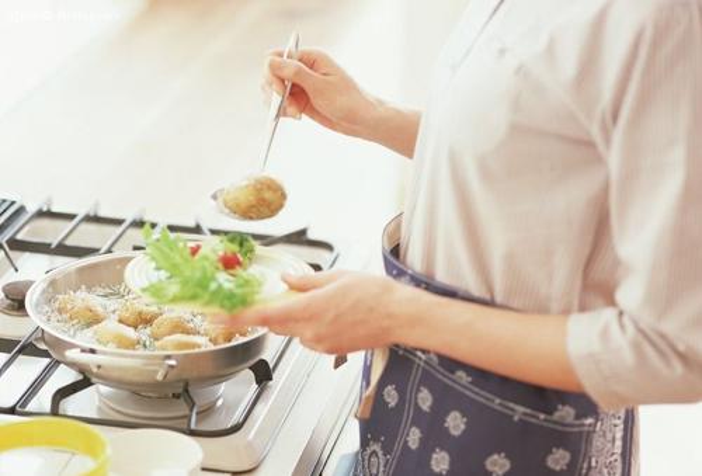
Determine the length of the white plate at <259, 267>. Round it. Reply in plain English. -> Estimated 0.2 meters.
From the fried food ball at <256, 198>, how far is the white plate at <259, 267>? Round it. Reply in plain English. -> Straight line: 0.1 meters.
